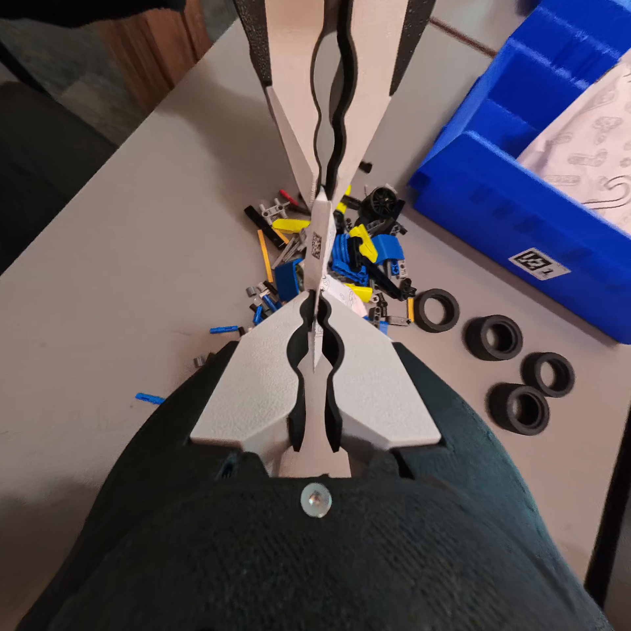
Seen from the camera, the blue bin @ (495, 204) lies at a depth of 8.8 in.
When the paper bag @ (320, 245) and the spot at (600, 580) are compared by distance to the camera, the closer is the paper bag @ (320, 245).
From the viewpoint of this photo, the spot at (181, 152) is 10.9 in away.
For the spot at (381, 367) versus the table @ (136, 273), the deeper object is the table @ (136, 273).
In camera coordinates, the spot at (43, 337) has a depth of 9.0 in.
